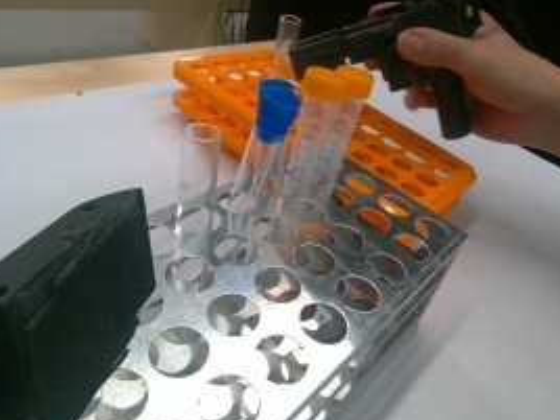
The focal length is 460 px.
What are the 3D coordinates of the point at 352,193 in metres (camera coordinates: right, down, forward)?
(0.039, -0.009, 0.240)

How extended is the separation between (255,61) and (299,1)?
44.85 inches

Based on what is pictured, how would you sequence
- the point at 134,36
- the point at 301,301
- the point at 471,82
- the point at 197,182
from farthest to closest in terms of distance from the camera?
the point at 134,36 → the point at 471,82 → the point at 197,182 → the point at 301,301

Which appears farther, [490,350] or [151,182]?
[151,182]

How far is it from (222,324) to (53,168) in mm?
220

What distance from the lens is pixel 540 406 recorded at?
0.808ft

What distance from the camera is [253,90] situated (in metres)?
0.382

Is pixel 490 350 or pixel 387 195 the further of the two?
pixel 490 350

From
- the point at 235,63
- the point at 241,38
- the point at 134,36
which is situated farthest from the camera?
the point at 134,36

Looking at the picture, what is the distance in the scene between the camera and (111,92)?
0.418 meters

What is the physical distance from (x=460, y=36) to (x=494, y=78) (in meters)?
0.037

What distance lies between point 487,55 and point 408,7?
0.066 meters

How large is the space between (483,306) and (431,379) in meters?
0.083

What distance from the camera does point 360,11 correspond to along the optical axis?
4.430 feet

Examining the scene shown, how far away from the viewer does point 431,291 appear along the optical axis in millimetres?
250

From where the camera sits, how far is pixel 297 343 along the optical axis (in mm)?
160

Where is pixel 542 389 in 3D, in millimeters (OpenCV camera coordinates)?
(155, 107, 255)

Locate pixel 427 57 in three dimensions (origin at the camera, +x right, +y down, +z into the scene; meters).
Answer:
(0.101, -0.105, 0.299)

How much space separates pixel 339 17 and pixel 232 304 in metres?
1.422

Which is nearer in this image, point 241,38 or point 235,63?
point 235,63

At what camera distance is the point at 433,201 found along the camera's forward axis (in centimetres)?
30.2

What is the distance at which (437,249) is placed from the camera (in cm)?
21.8

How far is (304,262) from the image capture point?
19.2cm
